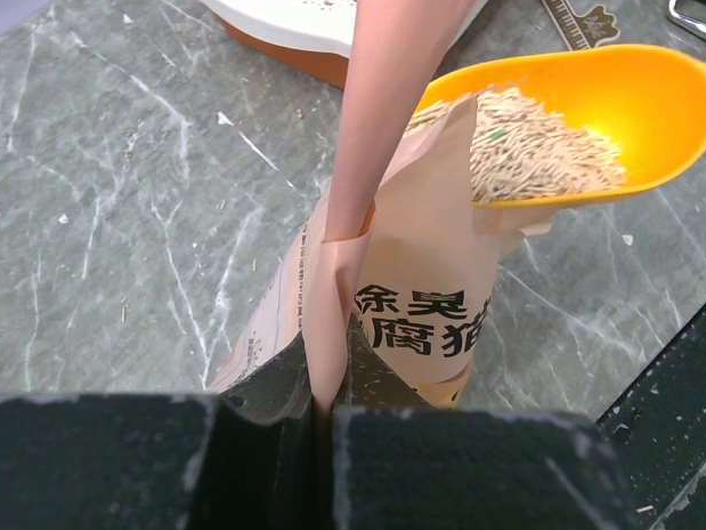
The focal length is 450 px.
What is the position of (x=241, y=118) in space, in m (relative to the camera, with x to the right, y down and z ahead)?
(-0.111, -0.145, 0.443)

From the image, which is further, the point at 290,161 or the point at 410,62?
the point at 290,161

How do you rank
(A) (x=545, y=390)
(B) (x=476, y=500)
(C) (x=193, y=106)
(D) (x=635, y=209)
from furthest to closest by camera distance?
1. (C) (x=193, y=106)
2. (D) (x=635, y=209)
3. (A) (x=545, y=390)
4. (B) (x=476, y=500)

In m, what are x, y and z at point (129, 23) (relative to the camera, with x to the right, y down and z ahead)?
(-0.253, -0.274, 0.503)

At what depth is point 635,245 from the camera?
364 millimetres

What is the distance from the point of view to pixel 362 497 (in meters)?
0.030

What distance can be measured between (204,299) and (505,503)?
14.73 inches

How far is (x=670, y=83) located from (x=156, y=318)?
0.371 meters

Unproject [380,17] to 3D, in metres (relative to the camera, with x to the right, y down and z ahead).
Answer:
(0.004, -0.037, 0.066)

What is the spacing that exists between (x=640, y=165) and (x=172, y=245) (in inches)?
13.99

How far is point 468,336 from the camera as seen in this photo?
187 millimetres

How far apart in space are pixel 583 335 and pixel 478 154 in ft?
0.787

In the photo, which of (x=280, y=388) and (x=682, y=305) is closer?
(x=280, y=388)

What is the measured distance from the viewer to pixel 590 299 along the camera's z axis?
1.151 ft

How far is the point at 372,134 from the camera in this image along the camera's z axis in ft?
0.243

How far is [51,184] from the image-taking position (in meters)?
0.433

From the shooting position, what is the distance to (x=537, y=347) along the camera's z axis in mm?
341

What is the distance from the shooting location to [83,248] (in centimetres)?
40.5

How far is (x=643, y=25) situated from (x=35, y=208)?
2.053 ft

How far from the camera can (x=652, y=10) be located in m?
0.450

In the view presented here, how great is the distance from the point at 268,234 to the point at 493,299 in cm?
19.8

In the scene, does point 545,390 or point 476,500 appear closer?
point 476,500

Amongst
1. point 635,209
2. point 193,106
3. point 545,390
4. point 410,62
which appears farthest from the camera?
point 193,106
